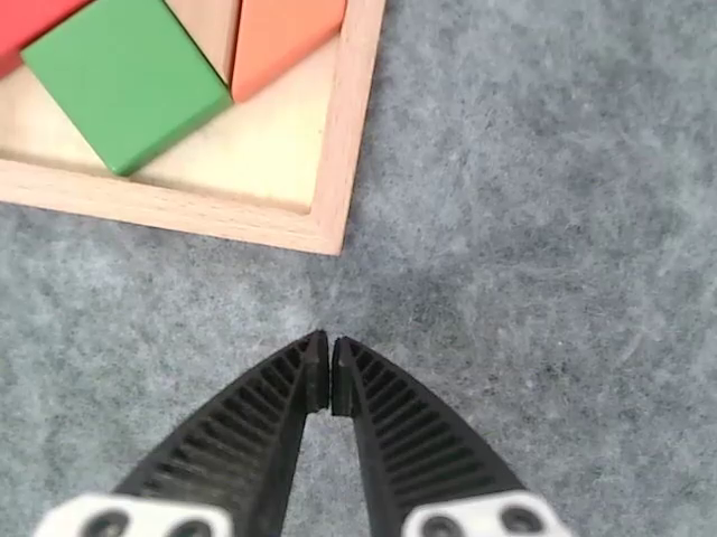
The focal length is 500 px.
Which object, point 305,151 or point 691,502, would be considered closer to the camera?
point 305,151

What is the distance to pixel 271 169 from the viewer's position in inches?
5.43

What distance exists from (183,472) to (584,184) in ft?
0.43

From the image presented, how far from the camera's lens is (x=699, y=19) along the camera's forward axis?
149 millimetres

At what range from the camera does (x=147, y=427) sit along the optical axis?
14.3cm

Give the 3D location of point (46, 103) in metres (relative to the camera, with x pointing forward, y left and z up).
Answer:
(0.130, 0.083, 0.043)

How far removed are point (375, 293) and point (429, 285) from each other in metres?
0.02

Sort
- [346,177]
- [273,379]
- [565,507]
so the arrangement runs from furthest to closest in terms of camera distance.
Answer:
1. [565,507]
2. [346,177]
3. [273,379]

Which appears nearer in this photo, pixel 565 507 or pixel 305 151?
pixel 305 151

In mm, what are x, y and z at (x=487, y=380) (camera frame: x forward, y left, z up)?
(153, -36, -34)

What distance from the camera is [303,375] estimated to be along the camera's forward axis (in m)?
0.11

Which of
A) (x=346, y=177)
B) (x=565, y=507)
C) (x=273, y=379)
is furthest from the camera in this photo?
(x=565, y=507)

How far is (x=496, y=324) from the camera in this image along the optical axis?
0.15 m

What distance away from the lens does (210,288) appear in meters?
0.14

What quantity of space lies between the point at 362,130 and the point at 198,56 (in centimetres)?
4.4

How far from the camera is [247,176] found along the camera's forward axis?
137mm

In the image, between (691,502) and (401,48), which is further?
(691,502)

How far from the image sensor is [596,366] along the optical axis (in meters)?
0.16

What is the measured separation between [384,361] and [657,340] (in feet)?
0.31

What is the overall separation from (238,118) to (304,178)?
2.3 centimetres

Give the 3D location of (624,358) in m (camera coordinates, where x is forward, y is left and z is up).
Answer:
(0.158, -0.079, -0.028)

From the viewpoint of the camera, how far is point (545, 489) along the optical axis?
0.522ft

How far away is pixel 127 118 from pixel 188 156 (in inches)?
0.67
